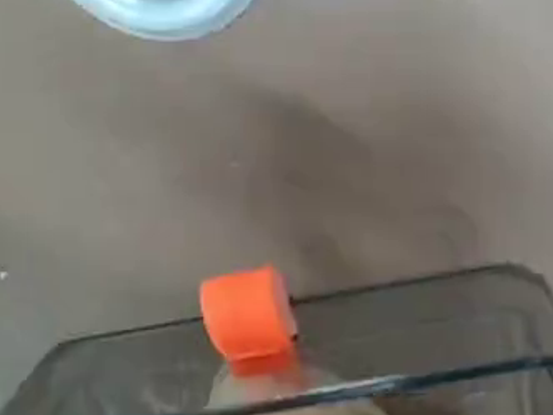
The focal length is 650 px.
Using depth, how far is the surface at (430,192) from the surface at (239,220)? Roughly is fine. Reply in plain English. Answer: The distance of the surface at (430,192) from the surface at (239,220) is about 6 cm.
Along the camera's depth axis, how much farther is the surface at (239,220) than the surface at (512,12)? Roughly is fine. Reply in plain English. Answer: Along the depth axis, the surface at (239,220) lies beyond the surface at (512,12) by 3 cm.
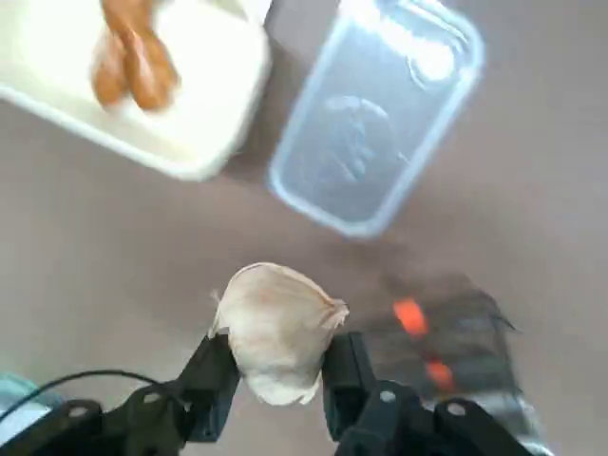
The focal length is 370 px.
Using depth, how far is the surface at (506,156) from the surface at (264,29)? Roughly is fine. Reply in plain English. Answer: The distance of the surface at (506,156) from the surface at (264,29) is about 22 cm.
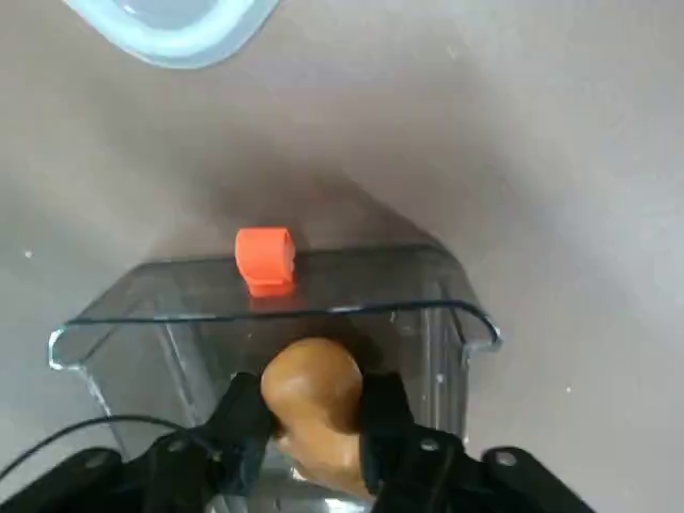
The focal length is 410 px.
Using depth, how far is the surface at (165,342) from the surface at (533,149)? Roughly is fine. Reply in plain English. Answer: The distance of the surface at (165,342) from the surface at (533,149) is about 16 cm.
